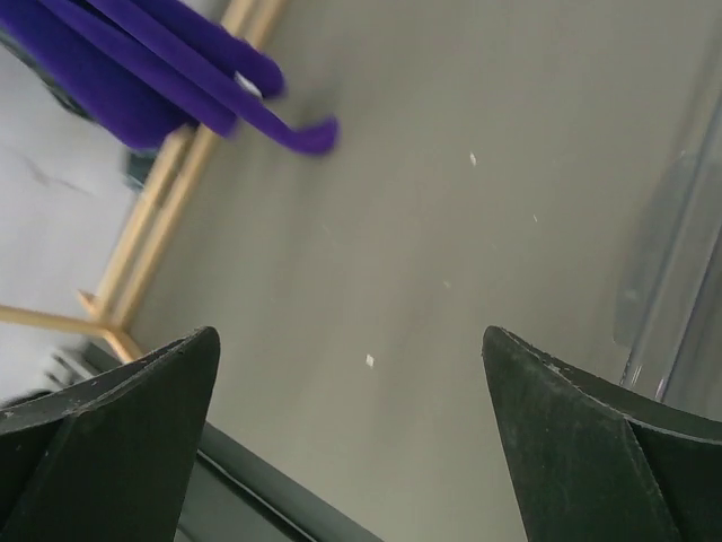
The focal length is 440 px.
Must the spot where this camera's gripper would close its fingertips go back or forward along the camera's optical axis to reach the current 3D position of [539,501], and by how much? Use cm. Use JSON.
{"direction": "back", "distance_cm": 4.5}

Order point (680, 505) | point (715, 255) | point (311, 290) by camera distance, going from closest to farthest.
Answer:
point (680, 505) → point (715, 255) → point (311, 290)

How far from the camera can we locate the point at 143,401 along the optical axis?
3.78 inches

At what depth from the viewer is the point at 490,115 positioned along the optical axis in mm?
358

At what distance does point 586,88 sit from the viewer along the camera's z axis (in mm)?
316

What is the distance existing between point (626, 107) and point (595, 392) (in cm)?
27.9

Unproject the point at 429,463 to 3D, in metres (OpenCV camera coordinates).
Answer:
(0.048, 0.133, 0.311)

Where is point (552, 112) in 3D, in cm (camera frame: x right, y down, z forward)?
(14.3, -12.1, 32.7)

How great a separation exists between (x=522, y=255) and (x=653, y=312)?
0.285 feet

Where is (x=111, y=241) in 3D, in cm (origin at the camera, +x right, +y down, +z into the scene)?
(-42.6, -5.8, 74.8)

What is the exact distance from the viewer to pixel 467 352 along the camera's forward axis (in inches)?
12.43

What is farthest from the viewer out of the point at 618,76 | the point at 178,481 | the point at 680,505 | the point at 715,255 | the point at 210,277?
the point at 210,277

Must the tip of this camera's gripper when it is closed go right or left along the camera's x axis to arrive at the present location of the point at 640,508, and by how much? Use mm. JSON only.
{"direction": "right", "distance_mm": 47}

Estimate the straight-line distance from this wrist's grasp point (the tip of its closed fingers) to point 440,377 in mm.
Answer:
192

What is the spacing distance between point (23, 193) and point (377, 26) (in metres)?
0.578

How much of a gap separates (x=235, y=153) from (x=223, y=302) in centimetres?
19.7

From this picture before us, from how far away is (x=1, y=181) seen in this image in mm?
639

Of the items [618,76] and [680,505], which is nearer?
[680,505]

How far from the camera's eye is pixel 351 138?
1.464 ft

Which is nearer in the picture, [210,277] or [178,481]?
[178,481]

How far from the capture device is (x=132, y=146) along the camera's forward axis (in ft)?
1.285

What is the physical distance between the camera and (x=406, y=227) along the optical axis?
37.6 cm

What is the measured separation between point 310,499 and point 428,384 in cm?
14.2

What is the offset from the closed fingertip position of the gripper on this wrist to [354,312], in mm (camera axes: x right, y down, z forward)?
(-2, 12, 236)

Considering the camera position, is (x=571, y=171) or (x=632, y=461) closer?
(x=632, y=461)

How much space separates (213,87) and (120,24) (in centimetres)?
7.9

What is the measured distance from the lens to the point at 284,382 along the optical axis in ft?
1.349
